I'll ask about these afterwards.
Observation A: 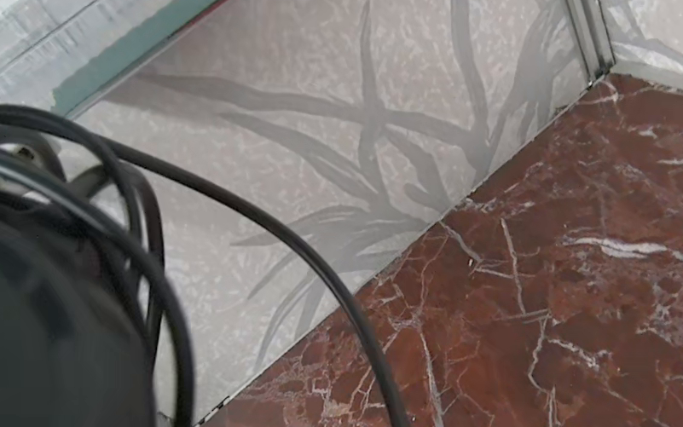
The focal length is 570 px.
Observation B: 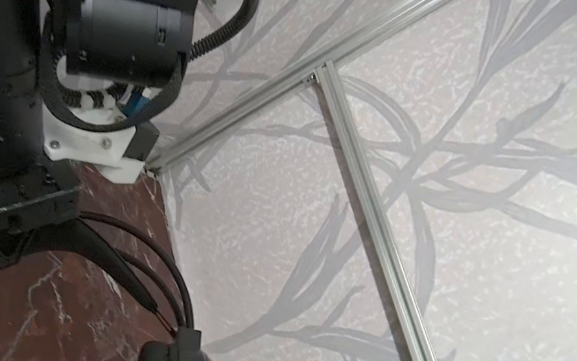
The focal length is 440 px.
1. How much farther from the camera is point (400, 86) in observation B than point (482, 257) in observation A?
7.5 inches
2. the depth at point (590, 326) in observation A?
18.6 inches
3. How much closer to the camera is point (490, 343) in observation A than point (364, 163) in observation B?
9.6 inches
